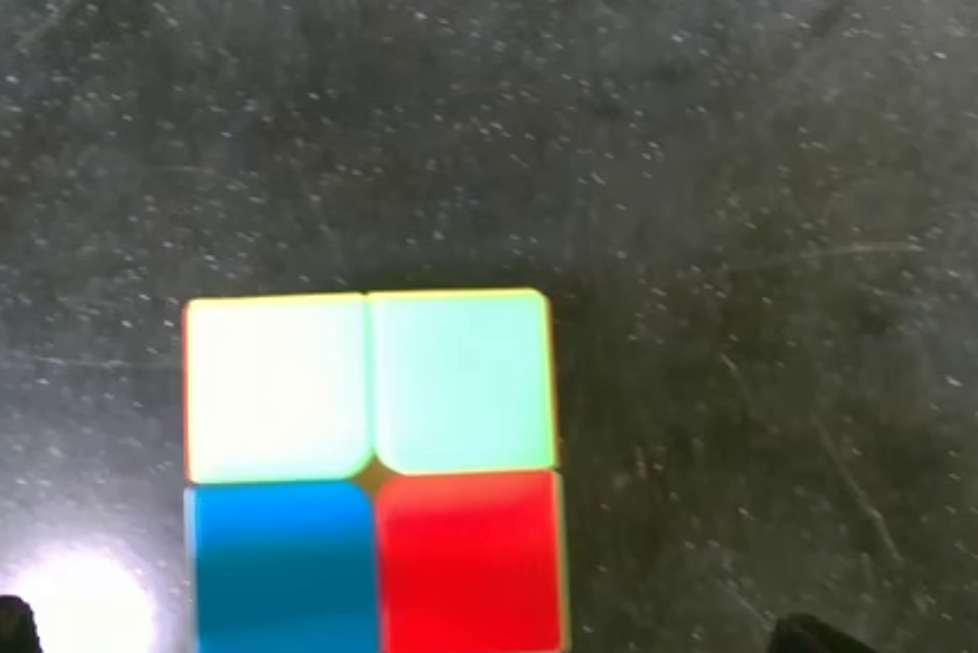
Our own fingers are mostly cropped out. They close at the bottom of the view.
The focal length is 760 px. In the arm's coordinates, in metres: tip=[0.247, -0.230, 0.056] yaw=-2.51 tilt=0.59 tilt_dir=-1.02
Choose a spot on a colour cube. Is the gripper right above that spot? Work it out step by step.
Colour cube: pixel (372, 500)
Spot straight below the gripper: (401, 608)
Offset right in the image ≈ -0.004 m
Offset up in the image ≈ 0.014 m
Image right, in the arm's axes = (cos(yaw), sin(yaw)) = (cos(-2.51), sin(-2.51)) = (-0.807, -0.590)
Image up, in the arm's axes = (-sin(yaw), cos(yaw)) = (0.590, -0.807)
Move = offset right × image right + offset up × image up = -0.004 × (-0.807, -0.590) + 0.014 × (0.590, -0.807) = (0.011, -0.009) m
New position = tip + move = (0.247, -0.230) + (0.011, -0.009) = (0.258, -0.239) m
Distance to move = √(0.011² + (-0.009)²) = 0.014 m
Lined up (within 0.02 m)? 0.014 < 0.02, so yes
